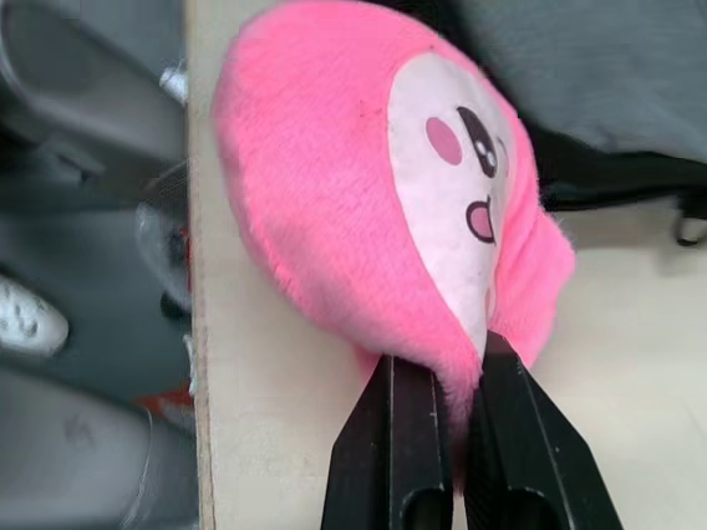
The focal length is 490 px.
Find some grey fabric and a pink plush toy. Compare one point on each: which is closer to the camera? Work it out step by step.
Grey fabric: at (687, 79), depth: about 15.6 cm
Pink plush toy: at (380, 169), depth: about 8.0 cm
Comparison: 8.0 < 15.6
Closer to the camera: pink plush toy
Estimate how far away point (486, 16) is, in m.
0.159
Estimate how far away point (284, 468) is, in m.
0.131
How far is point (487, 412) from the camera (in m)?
0.068
